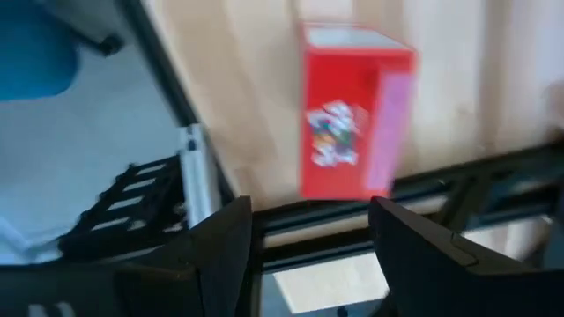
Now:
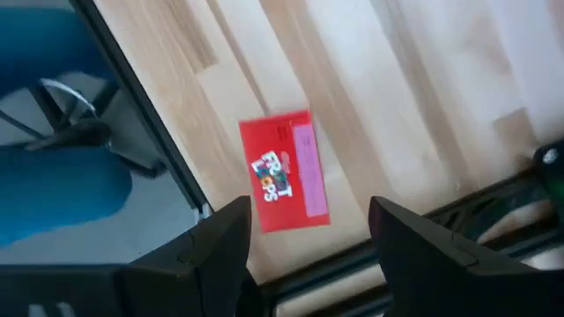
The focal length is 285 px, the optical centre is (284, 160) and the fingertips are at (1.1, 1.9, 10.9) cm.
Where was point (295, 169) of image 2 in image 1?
[367, 132]
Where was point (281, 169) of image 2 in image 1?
[351, 130]
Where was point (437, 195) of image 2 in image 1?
[457, 151]
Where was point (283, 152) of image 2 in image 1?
[359, 108]
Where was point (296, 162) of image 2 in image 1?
[373, 124]
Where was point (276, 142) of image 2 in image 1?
[354, 92]
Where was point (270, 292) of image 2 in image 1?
[262, 225]
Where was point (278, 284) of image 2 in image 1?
[271, 217]
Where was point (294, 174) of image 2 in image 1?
[364, 138]
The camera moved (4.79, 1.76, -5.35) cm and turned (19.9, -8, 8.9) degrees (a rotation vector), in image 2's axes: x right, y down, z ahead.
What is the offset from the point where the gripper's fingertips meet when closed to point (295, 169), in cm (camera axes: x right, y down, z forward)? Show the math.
In image 1: (367, 132)
Lens distortion: small
Corrected for the turn = (367, 132) rotated by (-19.9, 8, -8.9) degrees = (417, 216)
Disparity in x = 417 - 295 = 122 px
Pixels from centre = 417 - 284 = 133 px
Depth = (focal length * move right - pixels from centre * move ahead) / disparity = (285 * 4.79 - 133 * (-5.35)) / 122 = (1365.15 - (-711.55)) / 122 = 2076.7 / 122 = 17.0 cm
Right of the camera = (x - centre x) * depth / focal length = (295 - 284) * 17.0 / 285 = 0.7 cm
Down from the camera = (y - centre y) * depth / focal length = (169 - 160) * 17.0 / 285 = 0.5 cm
Offset = (right, down, depth) - fingertips = (0.7, 0.5, 17.0) - (1.1, 1.9, 10.9) = (-0.4, -1.4, 6.1) cm
Would the fingertips close on that exact spot? no
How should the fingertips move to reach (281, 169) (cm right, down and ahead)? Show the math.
In image 1: (351, 130)
Lens distortion: small
Corrected for the turn = (351, 130) rotated by (-19.9, 8, -8.9) degrees = (399, 217)
Disparity in x = 399 - 281 = 118 px
Pixels from centre = 399 - 284 = 115 px
Depth = (focal length * move right - pixels from centre * move ahead) / disparity = (285 * 4.79 - 115 * (-5.35)) / 118 = (1365.15 - (-615.25)) / 118 = 1980.4 / 118 = 16.8 cm
Right of the camera = (x - centre x) * depth / focal length = (281 - 284) * 16.8 / 285 = -0.2 cm
Down from the camera = (y - centre y) * depth / focal length = (169 - 160) * 16.8 / 285 = 0.5 cm
Offset = (right, down, depth) - fingertips = (-0.2, 0.5, 16.8) - (1.1, 1.9, 10.9) = (-1.3, -1.4, 5.9) cm
Would the fingertips close on that exact spot? no
